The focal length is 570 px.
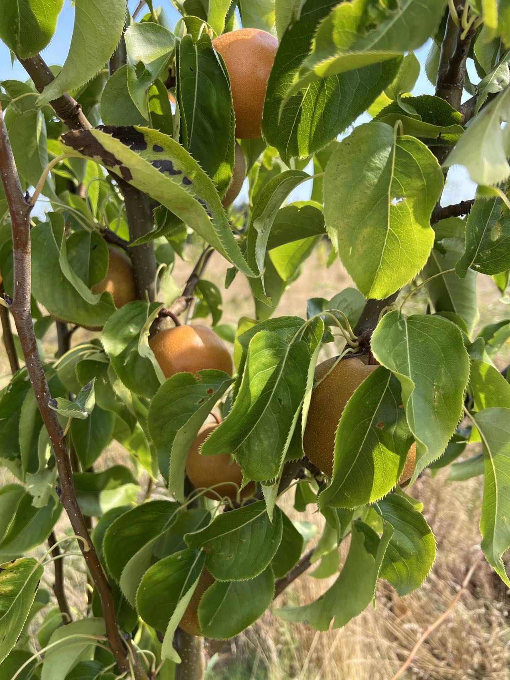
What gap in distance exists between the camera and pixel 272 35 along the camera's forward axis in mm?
527

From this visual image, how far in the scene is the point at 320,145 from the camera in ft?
1.32

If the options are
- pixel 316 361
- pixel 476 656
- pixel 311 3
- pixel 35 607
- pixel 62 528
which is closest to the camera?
pixel 311 3

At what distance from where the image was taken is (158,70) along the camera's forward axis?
428 mm

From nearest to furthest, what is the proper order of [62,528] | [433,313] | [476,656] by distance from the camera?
[433,313] → [476,656] → [62,528]

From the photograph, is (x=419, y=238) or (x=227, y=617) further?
(x=227, y=617)

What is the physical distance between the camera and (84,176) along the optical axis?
750mm

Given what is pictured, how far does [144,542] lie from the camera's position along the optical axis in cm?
58

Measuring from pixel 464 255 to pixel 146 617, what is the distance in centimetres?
41

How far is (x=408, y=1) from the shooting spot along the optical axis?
0.84 feet

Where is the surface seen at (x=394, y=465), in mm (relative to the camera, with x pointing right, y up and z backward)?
(98, -88, -400)

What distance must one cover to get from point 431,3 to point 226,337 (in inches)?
26.6

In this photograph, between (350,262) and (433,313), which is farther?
(433,313)

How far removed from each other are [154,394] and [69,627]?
241 millimetres

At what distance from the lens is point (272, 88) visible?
0.37 metres

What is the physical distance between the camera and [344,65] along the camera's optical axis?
269mm

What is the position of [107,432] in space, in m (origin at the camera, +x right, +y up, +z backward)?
(-0.18, -0.11, -0.70)

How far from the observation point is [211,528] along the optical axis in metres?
0.50

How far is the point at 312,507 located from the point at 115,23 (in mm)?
1793

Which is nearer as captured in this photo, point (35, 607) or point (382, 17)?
point (382, 17)

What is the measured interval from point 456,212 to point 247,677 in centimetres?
174

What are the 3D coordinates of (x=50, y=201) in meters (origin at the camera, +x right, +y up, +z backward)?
(-0.22, 0.15, -0.63)

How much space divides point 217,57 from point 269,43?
0.08 meters
